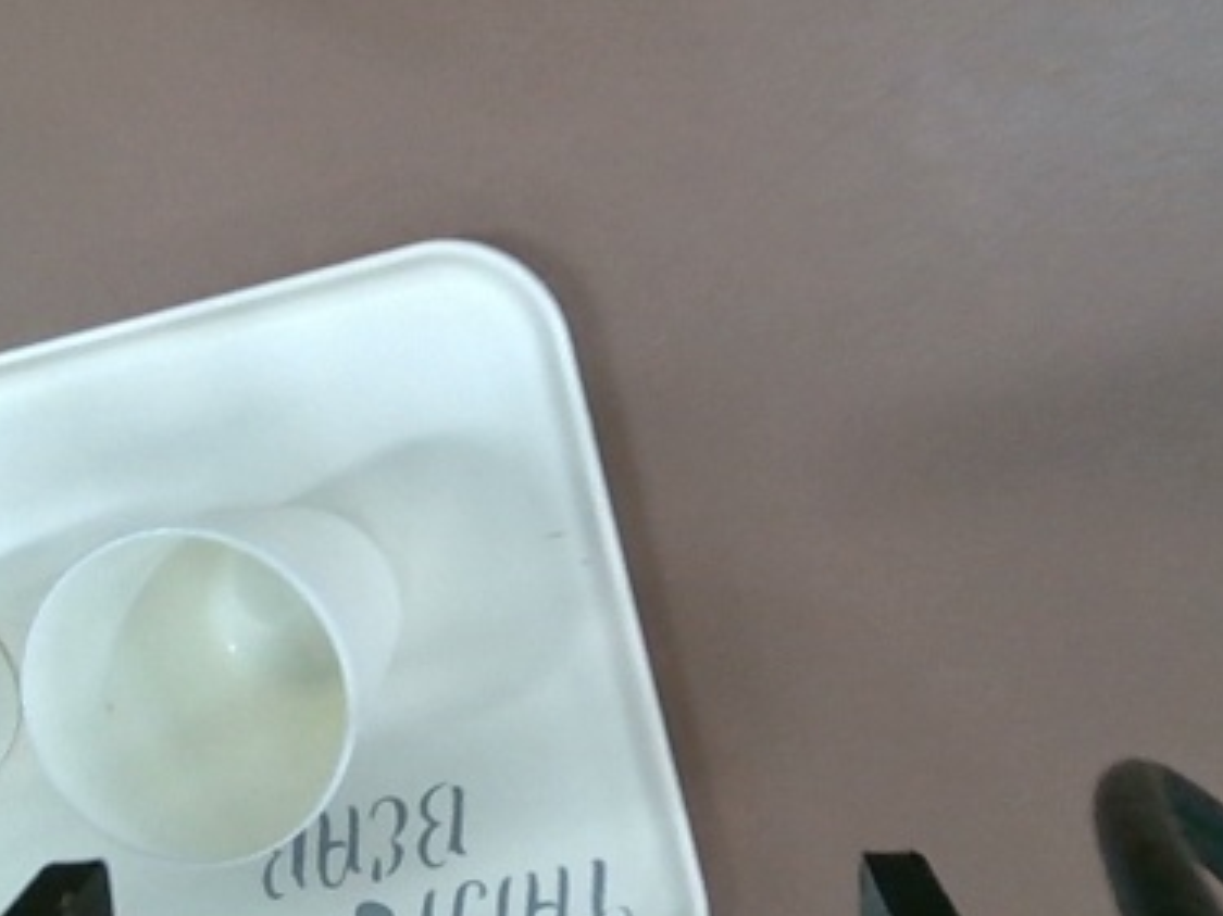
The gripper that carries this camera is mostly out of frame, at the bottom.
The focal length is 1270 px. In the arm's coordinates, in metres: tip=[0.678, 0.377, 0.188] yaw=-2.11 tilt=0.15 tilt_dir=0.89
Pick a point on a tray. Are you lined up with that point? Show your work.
Tray: pixel (490, 891)
Where the gripper would land: (617, 576)
Gap right in the picture ≈ -0.039 m
Gap up in the picture ≈ -0.093 m
Picture right, in the arm's axes = (cos(yaw), sin(yaw)) = (cos(-2.11), sin(-2.11)) = (-0.513, -0.858)
Picture up, in the arm's axes = (-sin(yaw), cos(yaw)) = (0.858, -0.513)
Move = gap right × picture right + gap up × picture up = -0.039 × (-0.513, -0.858) + (-0.093) × (0.858, -0.513) = (-0.060, 0.081) m
New position = tip + move = (0.678, 0.377) + (-0.060, 0.081) = (0.618, 0.458) m
Distance to move = √((-0.060)² + 0.081²) = 0.101 m
Lined up (within 0.02 m)? 0.101 ≥ 0.02, so no
